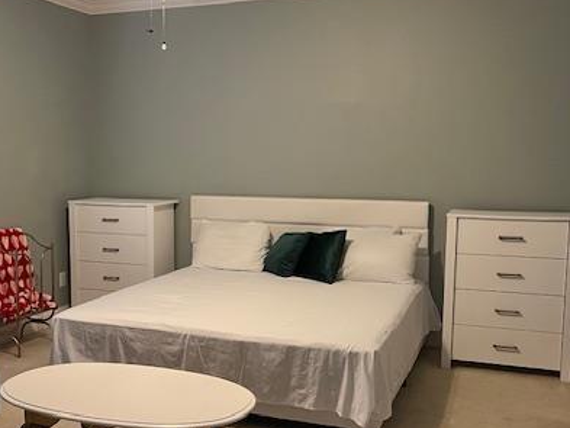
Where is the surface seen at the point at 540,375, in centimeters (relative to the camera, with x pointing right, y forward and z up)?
(155, 446, -99)

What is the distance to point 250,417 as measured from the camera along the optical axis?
354 centimetres

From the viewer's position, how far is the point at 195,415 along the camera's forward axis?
2.40 m

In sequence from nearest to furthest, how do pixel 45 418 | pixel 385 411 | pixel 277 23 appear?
pixel 45 418 < pixel 385 411 < pixel 277 23

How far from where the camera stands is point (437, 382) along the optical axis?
424 cm

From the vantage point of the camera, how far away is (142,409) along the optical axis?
2.44 metres

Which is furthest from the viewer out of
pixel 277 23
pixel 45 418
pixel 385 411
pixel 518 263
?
pixel 277 23

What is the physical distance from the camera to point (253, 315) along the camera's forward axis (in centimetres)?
364

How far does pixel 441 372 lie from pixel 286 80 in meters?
2.29

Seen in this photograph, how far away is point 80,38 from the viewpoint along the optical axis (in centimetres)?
554

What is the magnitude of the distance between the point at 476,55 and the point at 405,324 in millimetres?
1991

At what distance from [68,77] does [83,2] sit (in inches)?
23.6

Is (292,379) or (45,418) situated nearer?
(45,418)

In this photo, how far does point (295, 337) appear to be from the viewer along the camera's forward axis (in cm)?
327

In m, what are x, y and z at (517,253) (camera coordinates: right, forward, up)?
(1.38, 4.38, -0.24)

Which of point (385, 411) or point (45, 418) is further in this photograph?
point (385, 411)

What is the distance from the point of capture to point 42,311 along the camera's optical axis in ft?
15.2

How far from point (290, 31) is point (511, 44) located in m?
1.48

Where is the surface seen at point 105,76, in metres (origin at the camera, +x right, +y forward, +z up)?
(-1.45, 5.67, 1.11)

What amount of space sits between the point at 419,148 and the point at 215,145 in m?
1.52

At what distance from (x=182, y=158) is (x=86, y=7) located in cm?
141

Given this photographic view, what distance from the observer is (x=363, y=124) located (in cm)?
505

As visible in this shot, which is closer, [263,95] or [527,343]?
[527,343]
